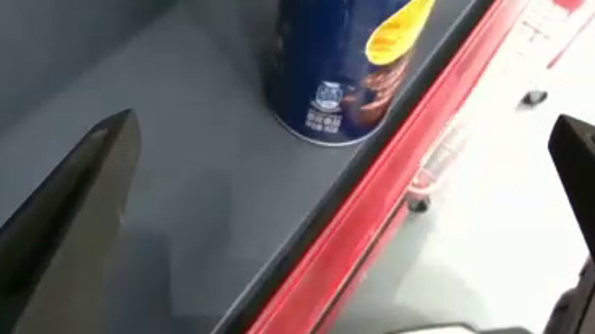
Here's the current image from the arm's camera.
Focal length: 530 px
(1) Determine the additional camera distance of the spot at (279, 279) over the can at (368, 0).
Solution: 4.7cm
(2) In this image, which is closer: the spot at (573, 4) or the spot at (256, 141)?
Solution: the spot at (256, 141)
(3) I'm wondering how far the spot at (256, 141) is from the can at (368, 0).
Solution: 10.1cm
